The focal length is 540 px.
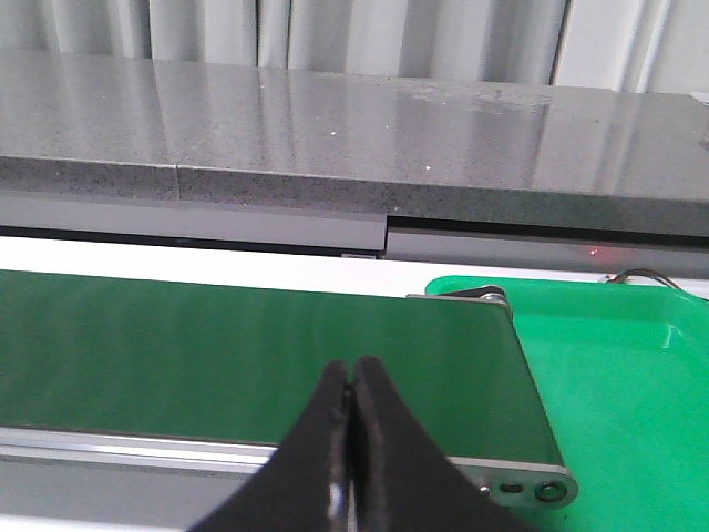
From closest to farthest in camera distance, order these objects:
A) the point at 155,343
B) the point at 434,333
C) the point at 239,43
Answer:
the point at 155,343, the point at 434,333, the point at 239,43

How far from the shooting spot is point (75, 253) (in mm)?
587

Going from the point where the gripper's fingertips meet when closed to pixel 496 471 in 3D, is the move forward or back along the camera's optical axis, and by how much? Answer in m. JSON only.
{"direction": "forward", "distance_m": 0.158}

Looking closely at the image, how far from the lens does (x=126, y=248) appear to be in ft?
1.972

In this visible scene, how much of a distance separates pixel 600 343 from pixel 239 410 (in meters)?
0.345

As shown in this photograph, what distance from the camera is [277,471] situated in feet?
0.238

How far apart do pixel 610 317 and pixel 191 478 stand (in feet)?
1.304

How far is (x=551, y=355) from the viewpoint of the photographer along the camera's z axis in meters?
0.472

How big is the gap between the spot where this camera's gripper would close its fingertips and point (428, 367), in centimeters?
23.1

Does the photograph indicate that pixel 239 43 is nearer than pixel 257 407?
No

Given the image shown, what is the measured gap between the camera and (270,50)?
3.537ft

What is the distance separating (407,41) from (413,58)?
0.037 m

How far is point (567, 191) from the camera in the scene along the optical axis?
0.557 m

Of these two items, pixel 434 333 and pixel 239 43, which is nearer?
pixel 434 333

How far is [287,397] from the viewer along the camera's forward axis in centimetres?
31.1

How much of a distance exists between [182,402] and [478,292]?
23.5 cm

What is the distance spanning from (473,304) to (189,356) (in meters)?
0.203

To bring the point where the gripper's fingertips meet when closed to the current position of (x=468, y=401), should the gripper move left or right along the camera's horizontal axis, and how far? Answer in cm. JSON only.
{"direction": "right", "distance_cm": 6.5}

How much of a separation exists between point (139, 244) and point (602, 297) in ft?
1.598

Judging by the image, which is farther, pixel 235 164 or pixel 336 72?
pixel 336 72

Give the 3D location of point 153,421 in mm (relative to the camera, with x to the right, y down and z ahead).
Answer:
(-104, 89, 291)

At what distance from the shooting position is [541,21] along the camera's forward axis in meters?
1.058

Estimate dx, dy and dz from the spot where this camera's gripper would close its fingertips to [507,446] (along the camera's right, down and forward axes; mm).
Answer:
(79, 69, 171)

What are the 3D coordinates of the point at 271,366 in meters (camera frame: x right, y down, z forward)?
(-0.048, 0.069, 0.334)

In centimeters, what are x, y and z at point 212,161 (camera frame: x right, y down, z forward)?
(-14.8, -9.8, 58.3)

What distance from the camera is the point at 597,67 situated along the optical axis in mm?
1080

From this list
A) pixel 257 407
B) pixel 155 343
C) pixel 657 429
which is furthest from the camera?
pixel 657 429
